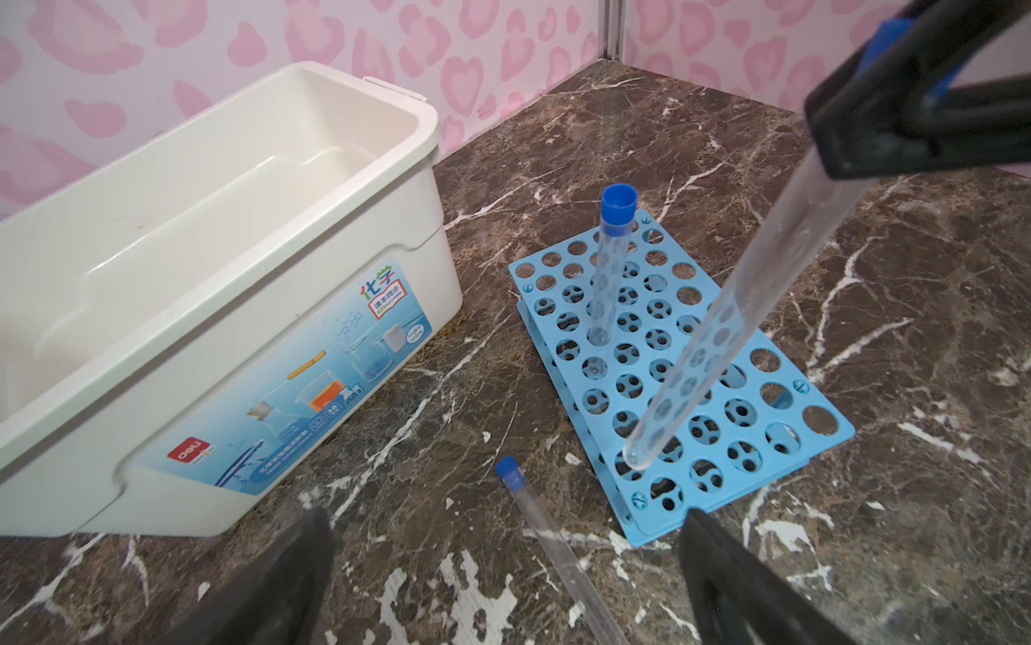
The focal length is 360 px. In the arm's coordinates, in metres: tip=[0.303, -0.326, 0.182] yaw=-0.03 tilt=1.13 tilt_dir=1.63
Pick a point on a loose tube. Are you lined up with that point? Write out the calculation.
Loose tube: pixel (549, 536)
Spot straight below the gripper: (546, 582)
Gap right in the image ≈ 0.005 m
Gap up in the image ≈ 0.023 m
Image right, in the arm's axes = (cos(yaw), sin(yaw)) = (cos(-0.03), sin(-0.03)) = (1.000, -0.030)
Image up, in the arm's axes = (-sin(yaw), cos(yaw)) = (0.030, 1.000)
Move = gap right · image right + gap up · image up = 0.005 · (1.000, -0.030) + 0.023 · (0.030, 1.000) = (0.006, 0.023) m
Target = tip + move = (0.303, -0.326) + (0.006, 0.023) = (0.309, -0.303) m
Distance to move = √(0.006² + 0.023²) = 0.024 m
Lined up (within 0.02 m)? 0.024 ≥ 0.02, so no
